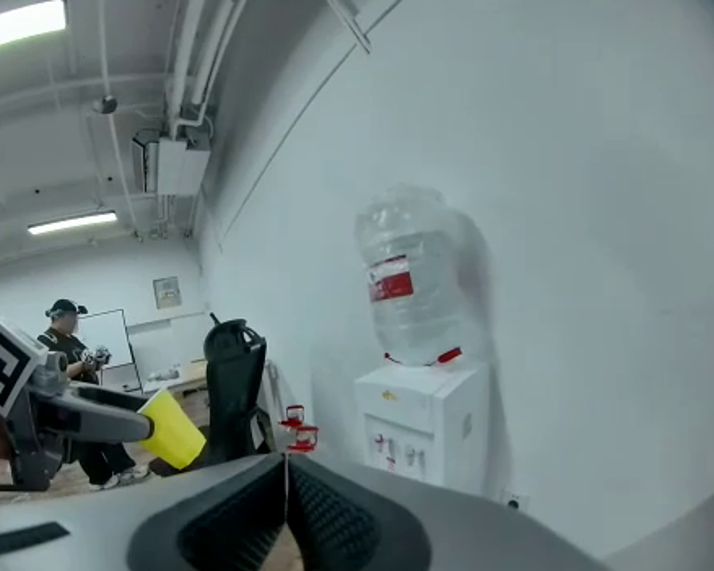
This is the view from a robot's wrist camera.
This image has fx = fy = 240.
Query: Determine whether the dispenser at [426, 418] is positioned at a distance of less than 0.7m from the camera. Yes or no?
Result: Yes.
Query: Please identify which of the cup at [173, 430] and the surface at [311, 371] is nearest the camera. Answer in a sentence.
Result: Measured from the camera, the closer of the cup at [173, 430] and the surface at [311, 371] is the cup at [173, 430].
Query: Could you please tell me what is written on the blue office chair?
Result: The office chair is black, not blue.
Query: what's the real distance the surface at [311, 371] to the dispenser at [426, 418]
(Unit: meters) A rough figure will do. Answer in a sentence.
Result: Going straight from the surface at [311, 371] to the dispenser at [426, 418] covers 1.0m.
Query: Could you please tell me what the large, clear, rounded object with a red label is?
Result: It is a large plastic water bottle.
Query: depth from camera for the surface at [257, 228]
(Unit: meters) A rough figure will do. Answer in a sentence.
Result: The scene depth at the surface at [257, 228] is 1.7m.
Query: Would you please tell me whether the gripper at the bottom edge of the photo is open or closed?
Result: It looks closed.
